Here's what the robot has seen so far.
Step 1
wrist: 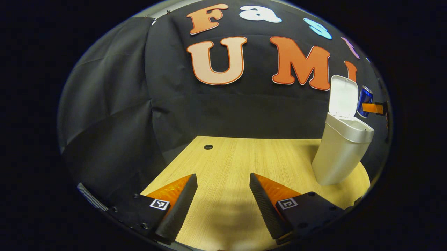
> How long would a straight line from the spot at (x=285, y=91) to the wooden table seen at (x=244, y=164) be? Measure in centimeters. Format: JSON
{"estimate_cm": 32.9}
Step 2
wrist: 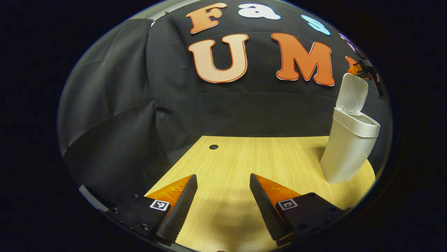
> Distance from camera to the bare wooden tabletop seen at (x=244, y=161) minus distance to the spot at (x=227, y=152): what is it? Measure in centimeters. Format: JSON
{"estimate_cm": -6.5}
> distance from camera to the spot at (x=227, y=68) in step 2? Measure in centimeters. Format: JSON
{"estimate_cm": 39.6}
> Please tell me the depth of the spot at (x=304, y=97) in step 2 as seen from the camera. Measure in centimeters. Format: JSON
{"estimate_cm": 37.0}
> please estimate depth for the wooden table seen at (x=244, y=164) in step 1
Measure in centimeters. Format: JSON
{"estimate_cm": 36.1}
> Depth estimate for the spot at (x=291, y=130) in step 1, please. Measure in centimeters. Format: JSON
{"estimate_cm": 40.6}
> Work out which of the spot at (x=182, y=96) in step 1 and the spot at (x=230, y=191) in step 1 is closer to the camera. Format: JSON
{"estimate": "spot at (x=230, y=191) in step 1"}
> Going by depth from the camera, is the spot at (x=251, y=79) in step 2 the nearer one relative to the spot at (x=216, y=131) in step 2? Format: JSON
{"estimate": true}
